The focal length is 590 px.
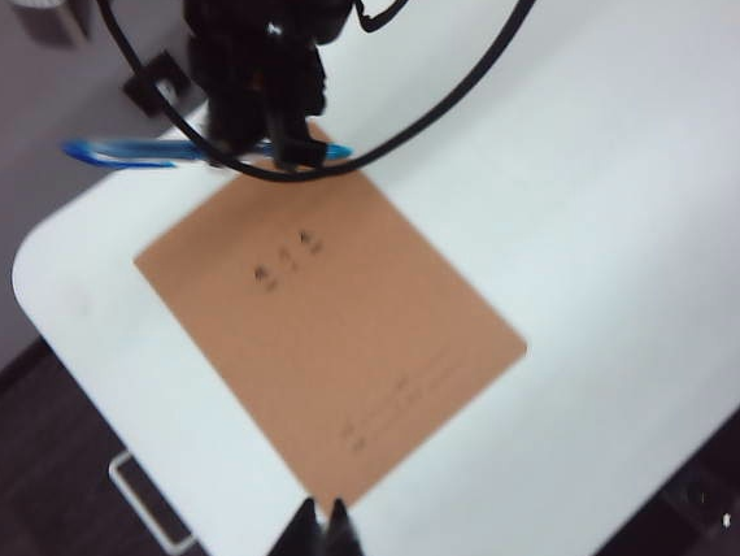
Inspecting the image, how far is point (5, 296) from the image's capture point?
3.401 feet

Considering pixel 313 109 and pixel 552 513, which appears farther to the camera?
pixel 552 513

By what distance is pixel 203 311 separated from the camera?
44.6cm

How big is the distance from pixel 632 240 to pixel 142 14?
2.343 ft

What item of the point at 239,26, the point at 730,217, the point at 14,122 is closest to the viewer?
the point at 239,26

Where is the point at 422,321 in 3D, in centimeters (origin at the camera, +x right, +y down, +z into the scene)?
(3.7, 3.1, 41.5)

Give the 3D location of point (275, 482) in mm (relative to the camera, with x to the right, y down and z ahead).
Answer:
(-64, 140, 402)

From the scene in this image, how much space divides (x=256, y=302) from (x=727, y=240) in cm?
33.1

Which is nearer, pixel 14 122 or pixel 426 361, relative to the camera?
pixel 426 361

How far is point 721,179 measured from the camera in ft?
1.335

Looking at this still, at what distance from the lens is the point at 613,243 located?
0.408 m

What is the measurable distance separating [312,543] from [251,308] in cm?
36.2

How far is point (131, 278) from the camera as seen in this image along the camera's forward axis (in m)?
0.466

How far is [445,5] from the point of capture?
48.4 cm

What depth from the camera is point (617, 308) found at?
39.6 cm

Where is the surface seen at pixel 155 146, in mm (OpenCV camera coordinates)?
(-114, -70, 318)

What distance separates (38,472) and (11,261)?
0.455 m

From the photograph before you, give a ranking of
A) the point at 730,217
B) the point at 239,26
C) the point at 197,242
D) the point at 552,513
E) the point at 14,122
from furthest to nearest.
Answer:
1. the point at 14,122
2. the point at 197,242
3. the point at 730,217
4. the point at 552,513
5. the point at 239,26

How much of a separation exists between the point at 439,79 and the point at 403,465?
0.962 feet

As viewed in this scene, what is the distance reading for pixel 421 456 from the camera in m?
0.391

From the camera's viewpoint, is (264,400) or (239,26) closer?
(239,26)

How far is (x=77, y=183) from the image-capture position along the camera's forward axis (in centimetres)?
95.4

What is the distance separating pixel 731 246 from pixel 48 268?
0.509m
